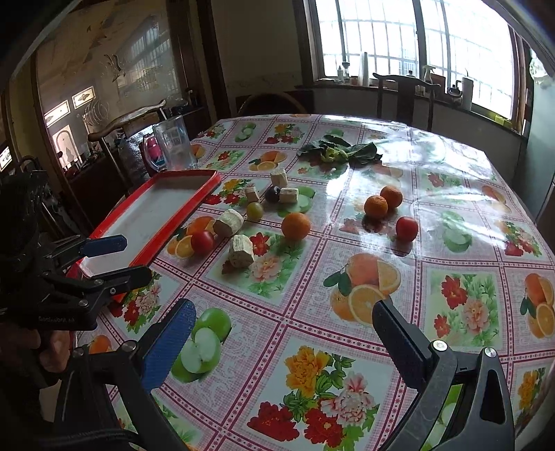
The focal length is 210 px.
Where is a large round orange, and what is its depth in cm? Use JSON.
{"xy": [295, 224], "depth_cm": 25.4}
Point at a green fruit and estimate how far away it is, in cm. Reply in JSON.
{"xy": [212, 318], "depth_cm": 20.2}
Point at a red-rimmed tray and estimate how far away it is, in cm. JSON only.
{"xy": [155, 210], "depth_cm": 37.3}
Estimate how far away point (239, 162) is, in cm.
47.5
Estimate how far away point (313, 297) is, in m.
0.210
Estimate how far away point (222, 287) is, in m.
0.230
